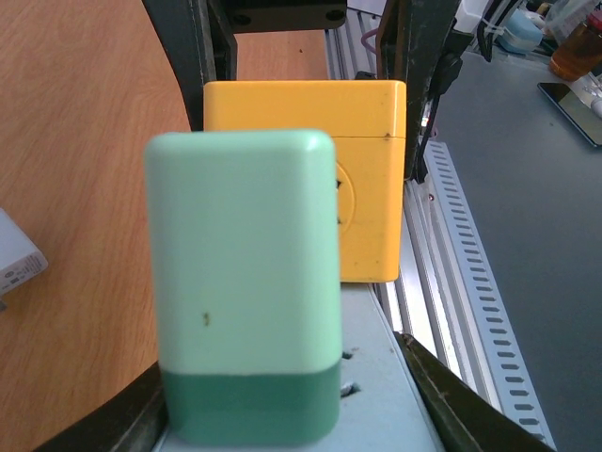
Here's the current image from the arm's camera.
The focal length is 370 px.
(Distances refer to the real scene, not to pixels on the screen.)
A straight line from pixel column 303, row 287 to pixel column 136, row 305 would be 10.3 inches long.
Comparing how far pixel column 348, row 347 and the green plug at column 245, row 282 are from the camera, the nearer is the green plug at column 245, row 282.
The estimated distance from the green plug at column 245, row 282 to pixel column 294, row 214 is 0.6 inches.
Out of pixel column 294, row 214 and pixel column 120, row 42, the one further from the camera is pixel column 120, row 42.
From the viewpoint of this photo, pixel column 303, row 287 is 2.4 inches away.
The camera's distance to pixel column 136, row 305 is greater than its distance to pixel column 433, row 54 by 6.7 inches.
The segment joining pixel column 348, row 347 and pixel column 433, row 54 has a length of 3.5 inches.
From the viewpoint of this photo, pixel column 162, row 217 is 2.4 inches away.
